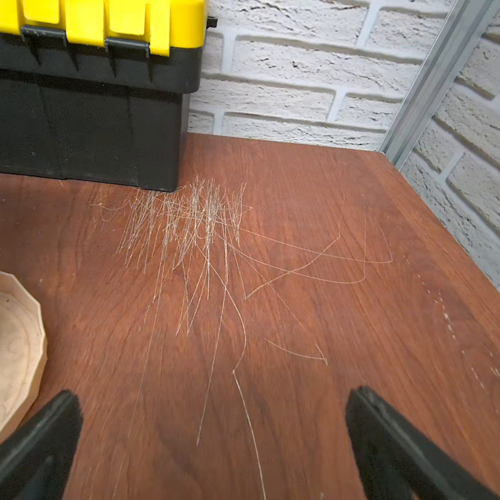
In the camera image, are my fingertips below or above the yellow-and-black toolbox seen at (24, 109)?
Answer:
Below.
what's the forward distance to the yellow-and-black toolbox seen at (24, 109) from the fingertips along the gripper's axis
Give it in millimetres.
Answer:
239 mm.
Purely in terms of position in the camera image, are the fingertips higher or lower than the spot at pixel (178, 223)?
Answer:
Lower.
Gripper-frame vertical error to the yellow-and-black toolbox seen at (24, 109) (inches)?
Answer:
Up: 3.0 in.
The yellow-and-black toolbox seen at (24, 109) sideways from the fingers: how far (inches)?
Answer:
Left: 7.5 in.
